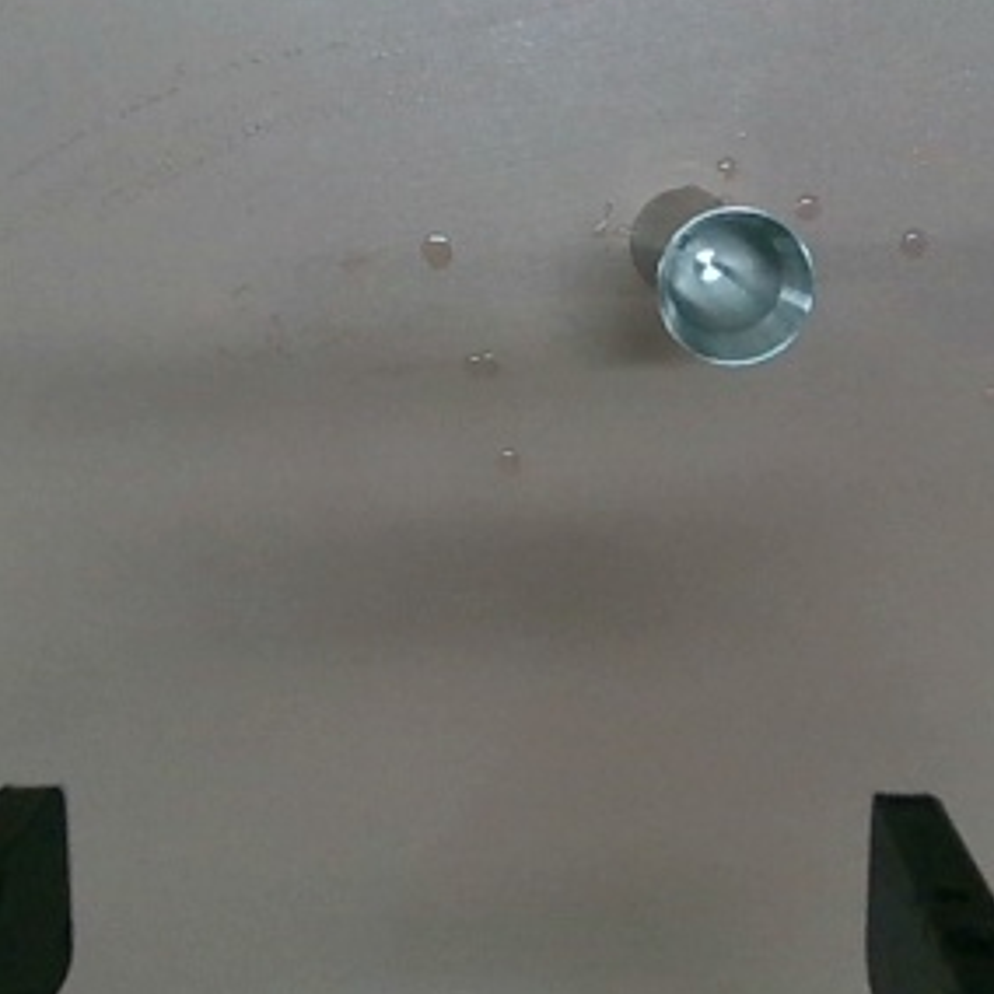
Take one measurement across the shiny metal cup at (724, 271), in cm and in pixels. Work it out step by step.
True size ≈ 4.7 cm
Endpoints: (659, 304), (797, 235)
Apparent size = √((797 - 659)² + (304 - 235)²) = 154 px
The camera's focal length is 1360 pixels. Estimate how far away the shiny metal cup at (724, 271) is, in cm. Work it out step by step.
Depth = focal length × true size / apparent size = 1360 × 4.7 / 154 = 41.5 cm
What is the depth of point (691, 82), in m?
0.506
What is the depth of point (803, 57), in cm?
50.6
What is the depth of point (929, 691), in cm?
55.2
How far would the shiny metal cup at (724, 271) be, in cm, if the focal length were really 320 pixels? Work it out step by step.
Depth = focal length × true size / apparent size = 320 × 4.7 / 154 = 9.8 cm
